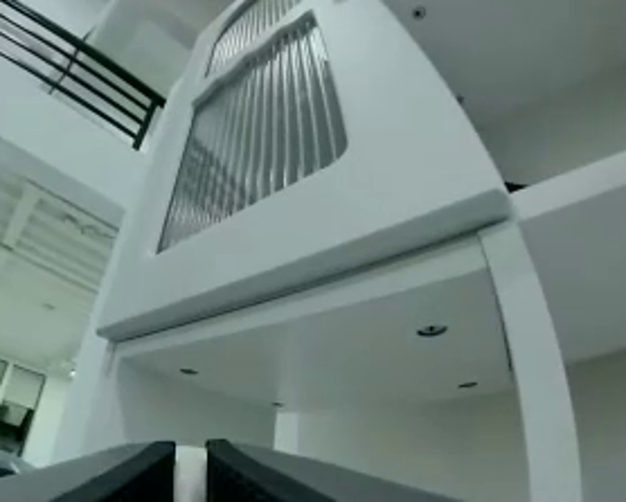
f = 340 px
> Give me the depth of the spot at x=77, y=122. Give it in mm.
1476 mm
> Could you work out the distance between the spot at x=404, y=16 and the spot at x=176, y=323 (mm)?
384 mm
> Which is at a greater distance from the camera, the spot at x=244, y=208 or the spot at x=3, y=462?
the spot at x=3, y=462
